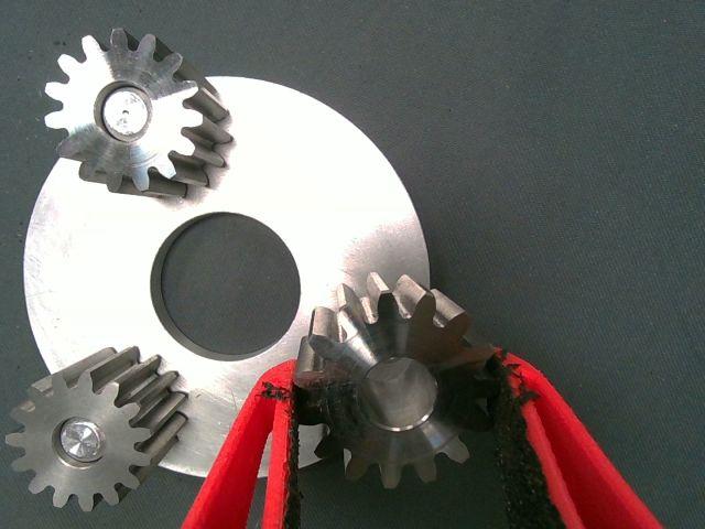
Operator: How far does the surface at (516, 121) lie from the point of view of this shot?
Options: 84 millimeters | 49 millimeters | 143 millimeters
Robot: 143 millimeters
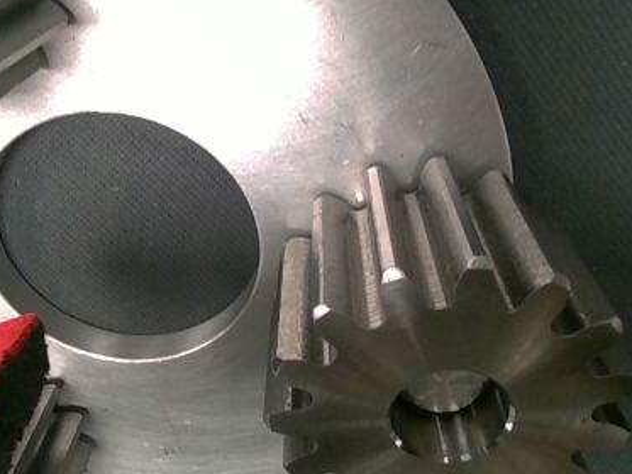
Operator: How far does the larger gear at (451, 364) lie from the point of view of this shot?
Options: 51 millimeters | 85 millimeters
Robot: 85 millimeters
